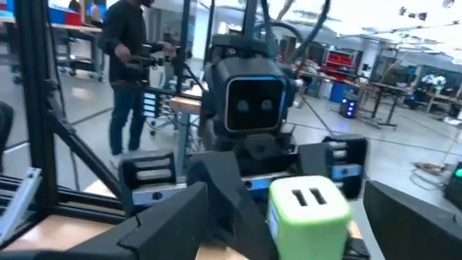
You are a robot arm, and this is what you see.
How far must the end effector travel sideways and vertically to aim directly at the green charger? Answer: Right by 0.8cm and down by 0.8cm
